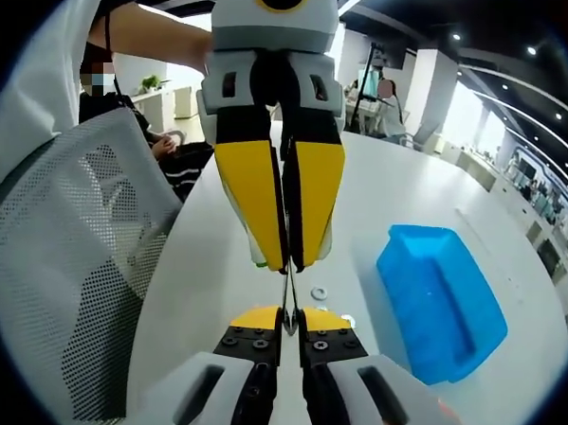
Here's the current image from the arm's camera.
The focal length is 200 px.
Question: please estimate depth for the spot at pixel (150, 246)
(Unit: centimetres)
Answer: About 19.9 cm

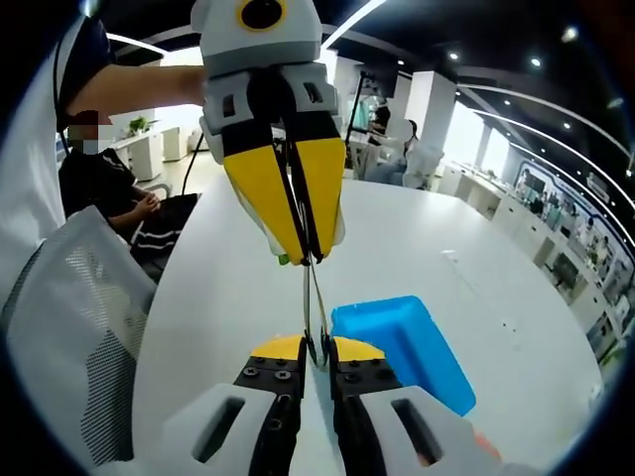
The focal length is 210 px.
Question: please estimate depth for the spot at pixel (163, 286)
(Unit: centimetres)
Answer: About 24.3 cm

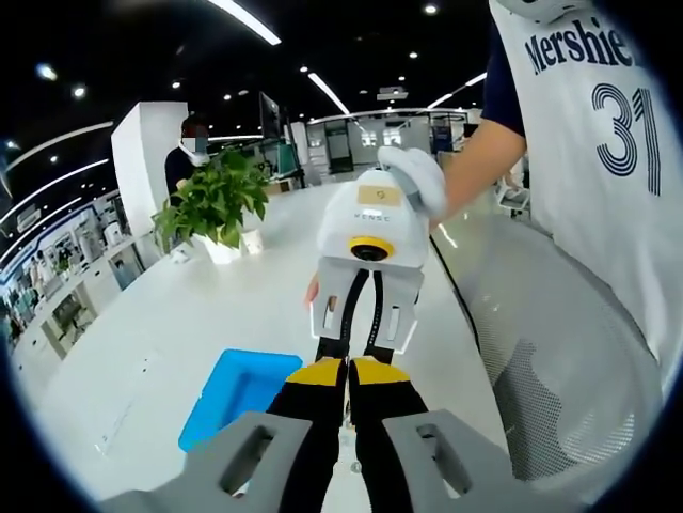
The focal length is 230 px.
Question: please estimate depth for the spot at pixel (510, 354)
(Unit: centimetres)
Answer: About 22.6 cm

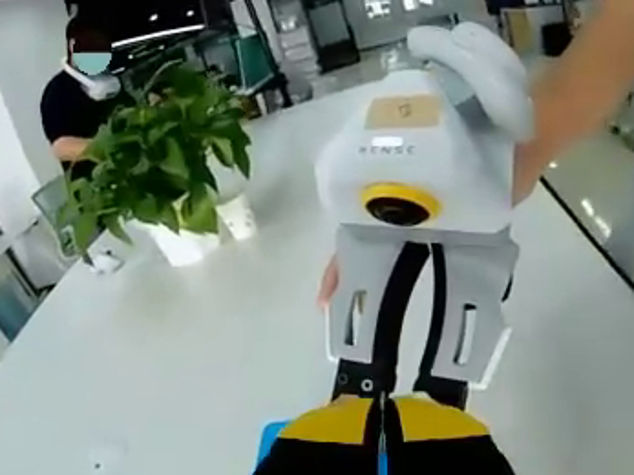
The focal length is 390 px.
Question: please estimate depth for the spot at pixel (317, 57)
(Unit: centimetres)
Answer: About 533.6 cm

